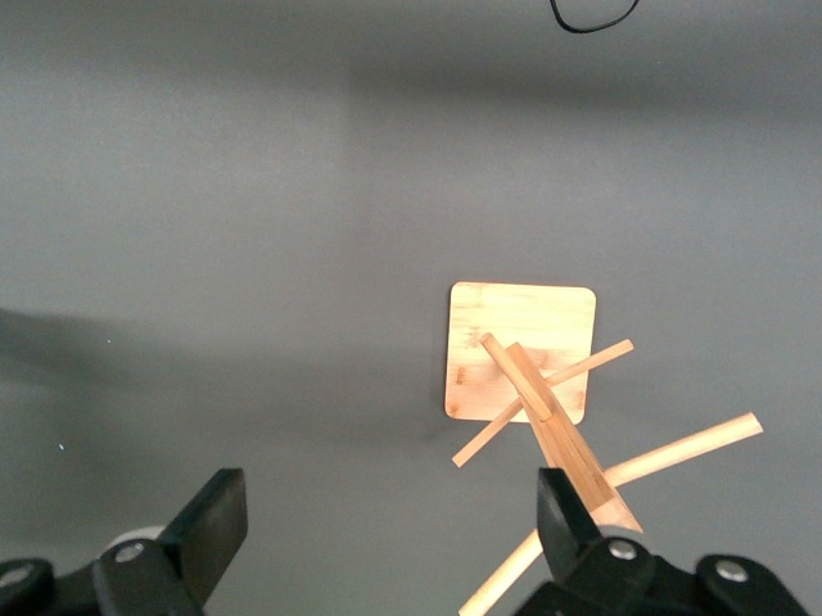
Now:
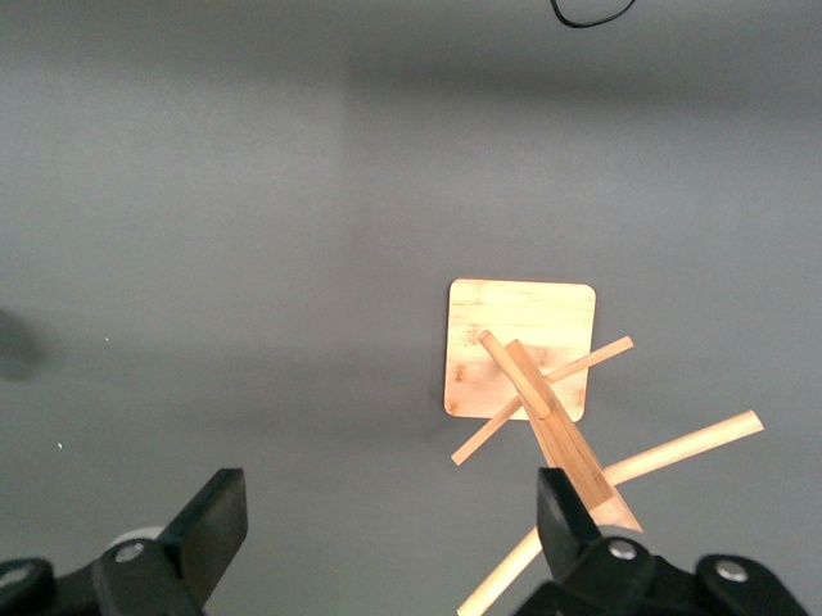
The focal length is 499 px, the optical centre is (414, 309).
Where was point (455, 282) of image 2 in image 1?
[456, 285]
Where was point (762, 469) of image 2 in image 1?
[761, 471]
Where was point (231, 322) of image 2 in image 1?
[233, 324]
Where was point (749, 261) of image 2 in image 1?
[748, 264]
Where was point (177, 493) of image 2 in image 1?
[178, 494]
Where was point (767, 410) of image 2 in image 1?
[766, 412]
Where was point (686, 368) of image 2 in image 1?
[686, 371]
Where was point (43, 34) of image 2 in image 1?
[47, 37]
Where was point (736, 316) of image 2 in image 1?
[735, 319]
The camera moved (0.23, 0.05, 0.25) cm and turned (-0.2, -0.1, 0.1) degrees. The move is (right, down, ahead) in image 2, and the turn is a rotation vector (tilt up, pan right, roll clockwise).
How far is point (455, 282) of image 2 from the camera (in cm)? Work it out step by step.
Match in image 1: (456, 285)
Lens distortion: small
Without the rotation = (456, 285) rotated by (0.2, 0.1, -0.1) degrees = (457, 283)
Parallax in x = 457 − 455 = 2 px, too small to triangulate
Estimated depth ≈ 55.7 cm
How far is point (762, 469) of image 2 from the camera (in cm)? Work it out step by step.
Match in image 1: (761, 471)
Lens distortion: small
Without the rotation = (761, 471) rotated by (0.2, 0.1, -0.1) degrees = (762, 469)
Parallax in x = 762 − 762 = 0 px, too small to triangulate
Estimated depth ≈ 59.0 cm
